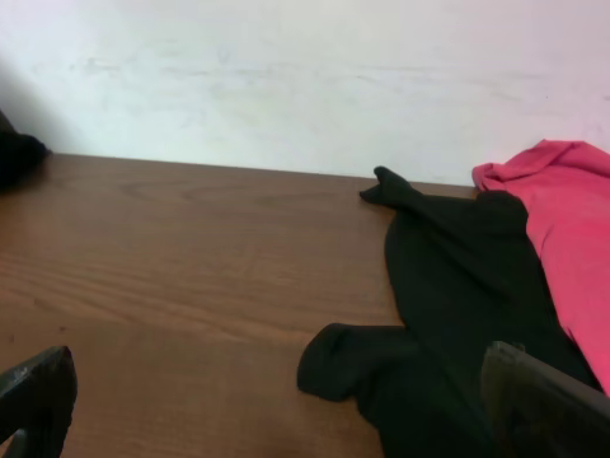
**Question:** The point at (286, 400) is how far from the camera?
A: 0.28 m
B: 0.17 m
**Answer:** A: 0.28 m

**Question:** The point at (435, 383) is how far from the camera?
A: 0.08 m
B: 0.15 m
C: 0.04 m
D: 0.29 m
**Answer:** D: 0.29 m

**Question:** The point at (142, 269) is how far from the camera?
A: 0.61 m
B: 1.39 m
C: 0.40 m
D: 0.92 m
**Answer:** C: 0.40 m

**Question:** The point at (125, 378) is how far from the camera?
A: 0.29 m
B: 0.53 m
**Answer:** A: 0.29 m

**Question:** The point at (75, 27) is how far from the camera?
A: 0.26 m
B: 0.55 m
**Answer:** B: 0.55 m

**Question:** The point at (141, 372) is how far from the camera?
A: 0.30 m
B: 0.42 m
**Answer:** A: 0.30 m

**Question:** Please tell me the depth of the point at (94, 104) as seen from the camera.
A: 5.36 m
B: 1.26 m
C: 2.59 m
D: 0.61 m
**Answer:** D: 0.61 m

